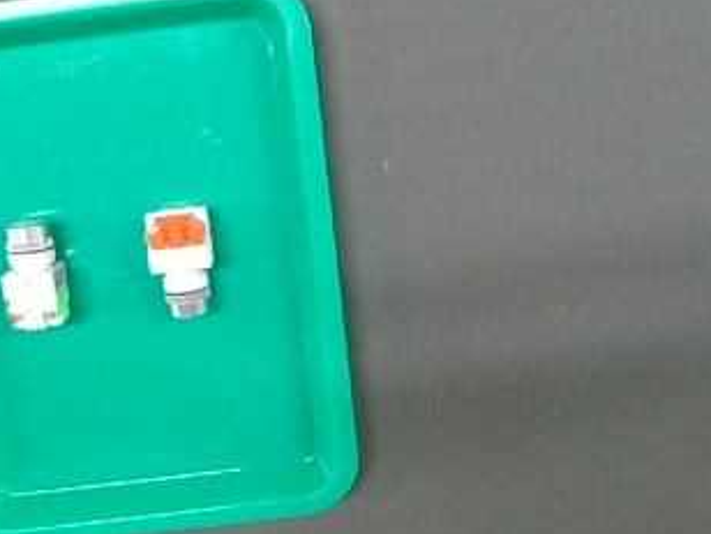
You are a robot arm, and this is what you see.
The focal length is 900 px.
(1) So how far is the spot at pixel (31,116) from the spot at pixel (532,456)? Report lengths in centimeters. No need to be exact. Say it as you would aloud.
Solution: Thirty-nine centimetres.
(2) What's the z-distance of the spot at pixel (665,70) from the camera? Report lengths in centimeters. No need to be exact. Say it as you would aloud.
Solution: Fifty-six centimetres.
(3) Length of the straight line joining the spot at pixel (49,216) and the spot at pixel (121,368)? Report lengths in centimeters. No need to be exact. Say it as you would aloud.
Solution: Eleven centimetres.
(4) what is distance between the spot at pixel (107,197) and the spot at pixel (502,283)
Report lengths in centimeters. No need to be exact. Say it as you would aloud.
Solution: Twenty-five centimetres.
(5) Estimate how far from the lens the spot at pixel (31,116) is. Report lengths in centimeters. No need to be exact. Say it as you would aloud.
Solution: Fifty-three centimetres.
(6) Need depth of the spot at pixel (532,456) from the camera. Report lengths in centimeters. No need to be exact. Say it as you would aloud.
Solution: Sixty centimetres.
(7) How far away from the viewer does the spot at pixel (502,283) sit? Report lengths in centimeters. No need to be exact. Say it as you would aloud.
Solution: Fifty-eight centimetres.
